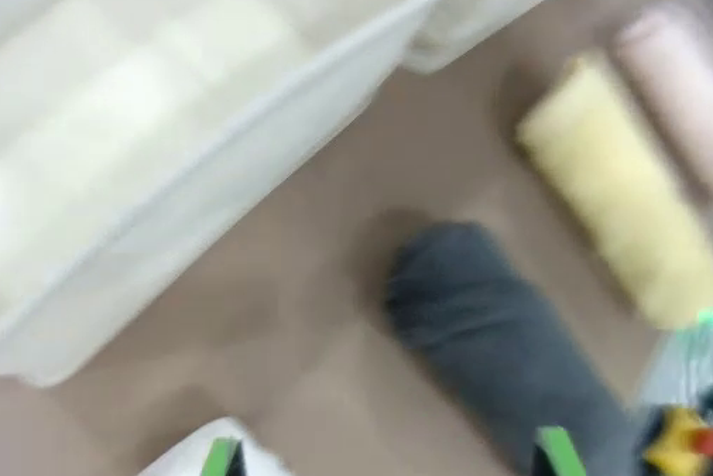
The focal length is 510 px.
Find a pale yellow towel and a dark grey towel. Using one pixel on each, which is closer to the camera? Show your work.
Pale yellow towel: at (585, 136), depth: about 32.6 cm
Dark grey towel: at (487, 334), depth: about 27.4 cm
Depths: 27.4 < 32.6
Answer: dark grey towel
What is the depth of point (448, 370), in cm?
29.0
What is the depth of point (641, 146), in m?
0.336
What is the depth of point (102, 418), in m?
0.256
